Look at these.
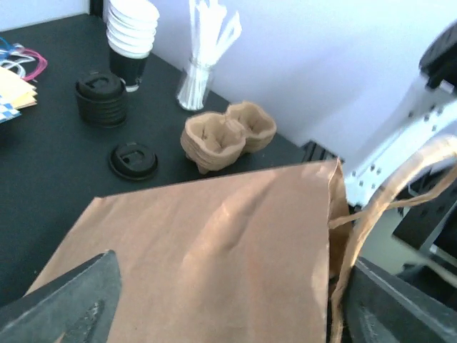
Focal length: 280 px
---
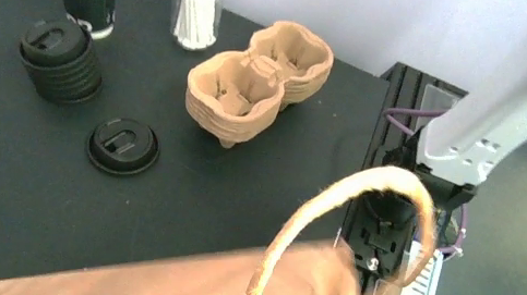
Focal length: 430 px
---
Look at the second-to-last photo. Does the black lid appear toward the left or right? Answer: left
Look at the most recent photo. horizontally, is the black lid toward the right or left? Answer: left
